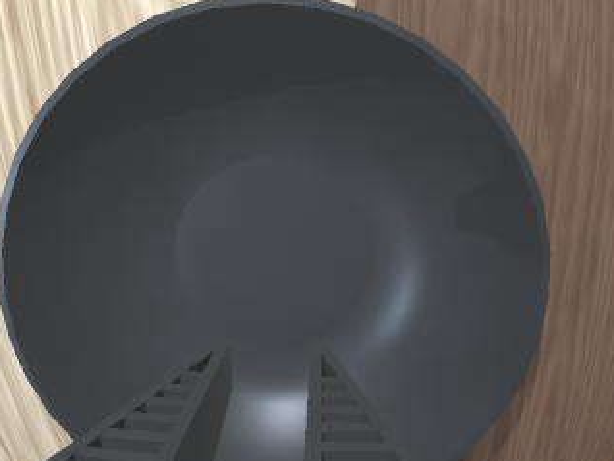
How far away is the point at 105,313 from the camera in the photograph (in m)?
0.218

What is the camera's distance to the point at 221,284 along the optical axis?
230 millimetres

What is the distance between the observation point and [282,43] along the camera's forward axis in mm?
181

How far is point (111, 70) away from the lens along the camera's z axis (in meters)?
0.171

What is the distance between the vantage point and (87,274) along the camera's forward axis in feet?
0.695

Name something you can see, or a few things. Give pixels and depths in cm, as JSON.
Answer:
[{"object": "bowl", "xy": [275, 232], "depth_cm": 22.5}]

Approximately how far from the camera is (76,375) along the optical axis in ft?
0.671
